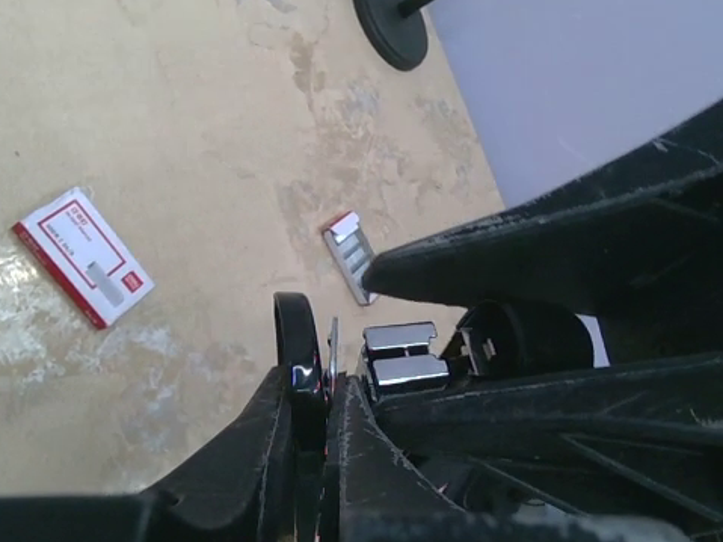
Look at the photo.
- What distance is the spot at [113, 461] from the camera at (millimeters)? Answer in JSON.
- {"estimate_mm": 300}
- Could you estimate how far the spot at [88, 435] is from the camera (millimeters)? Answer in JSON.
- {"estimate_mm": 294}
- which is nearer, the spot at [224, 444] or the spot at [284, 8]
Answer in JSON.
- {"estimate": "spot at [224, 444]"}
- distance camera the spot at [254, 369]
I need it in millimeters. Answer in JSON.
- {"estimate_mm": 387}
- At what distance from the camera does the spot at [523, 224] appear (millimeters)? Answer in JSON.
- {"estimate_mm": 134}
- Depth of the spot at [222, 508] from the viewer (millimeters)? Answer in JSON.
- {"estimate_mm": 68}
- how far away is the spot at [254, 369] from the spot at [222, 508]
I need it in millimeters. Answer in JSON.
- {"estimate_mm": 326}
